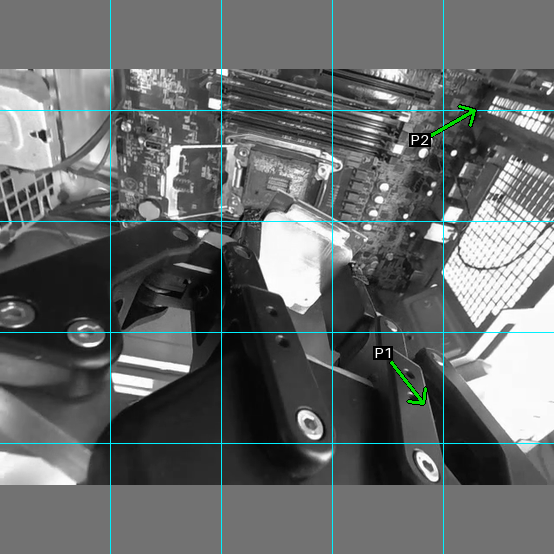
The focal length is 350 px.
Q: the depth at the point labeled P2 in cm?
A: The point labeled P2 sits about 27.1 centimetres away.
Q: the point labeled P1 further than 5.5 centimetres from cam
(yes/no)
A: Yes.
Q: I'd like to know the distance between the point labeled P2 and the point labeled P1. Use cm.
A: Estimated: 27.7 centimetres.
